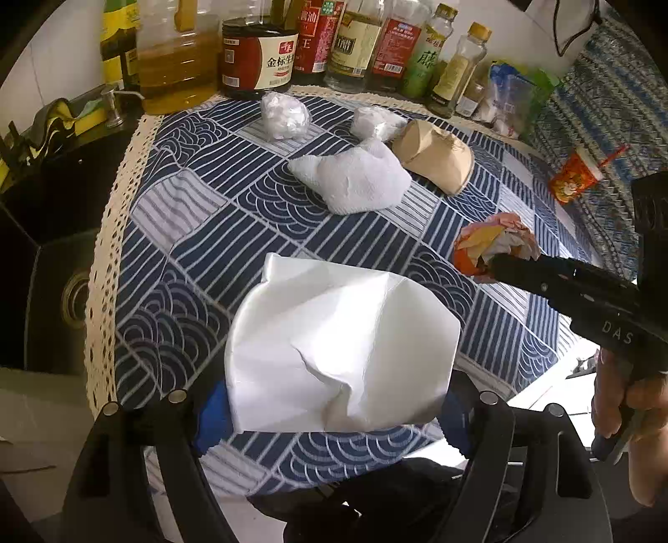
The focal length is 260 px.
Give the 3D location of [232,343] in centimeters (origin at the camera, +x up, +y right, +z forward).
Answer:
(-2.3, -3.6, 8.4)

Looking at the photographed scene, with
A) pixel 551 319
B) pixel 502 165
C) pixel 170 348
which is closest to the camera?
pixel 170 348

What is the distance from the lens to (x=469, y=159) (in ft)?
0.781

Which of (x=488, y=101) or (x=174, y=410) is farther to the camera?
(x=488, y=101)

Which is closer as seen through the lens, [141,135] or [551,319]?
[141,135]

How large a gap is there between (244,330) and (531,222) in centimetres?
41.0

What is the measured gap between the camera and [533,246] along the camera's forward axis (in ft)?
0.455

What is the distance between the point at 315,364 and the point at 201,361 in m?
0.103

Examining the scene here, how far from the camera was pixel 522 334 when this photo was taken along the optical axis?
8.47 inches

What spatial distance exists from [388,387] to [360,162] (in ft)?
0.566

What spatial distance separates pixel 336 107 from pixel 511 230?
0.929 ft

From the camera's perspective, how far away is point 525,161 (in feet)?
1.335

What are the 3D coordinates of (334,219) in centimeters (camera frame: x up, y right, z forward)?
(5.0, -0.1, 21.5)

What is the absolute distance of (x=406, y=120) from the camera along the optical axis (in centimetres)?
24.8

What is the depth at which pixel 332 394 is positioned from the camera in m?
0.089

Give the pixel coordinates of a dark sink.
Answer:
[50, 259]

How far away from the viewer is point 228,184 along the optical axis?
206 millimetres

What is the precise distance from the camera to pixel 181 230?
178 millimetres
